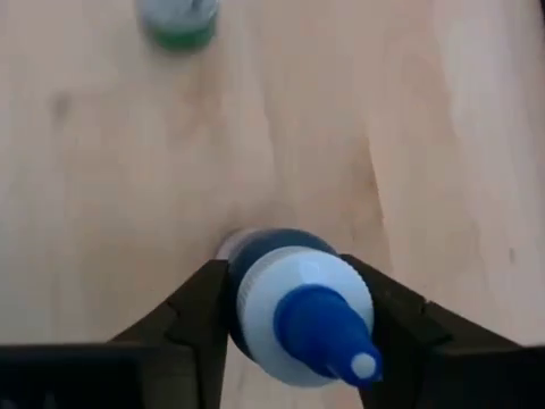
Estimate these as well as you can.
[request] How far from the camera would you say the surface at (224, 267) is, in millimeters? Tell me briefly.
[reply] The surface at (224, 267) sits about 91 mm away.
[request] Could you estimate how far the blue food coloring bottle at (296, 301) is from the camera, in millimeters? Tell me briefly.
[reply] 67 mm.
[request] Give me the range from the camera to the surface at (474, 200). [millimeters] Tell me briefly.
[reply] Around 199 mm.
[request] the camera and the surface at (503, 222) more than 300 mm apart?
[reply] no
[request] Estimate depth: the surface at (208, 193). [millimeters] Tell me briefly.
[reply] Estimated at 172 mm.
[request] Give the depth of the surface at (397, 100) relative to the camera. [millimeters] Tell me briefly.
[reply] Close to 194 mm.
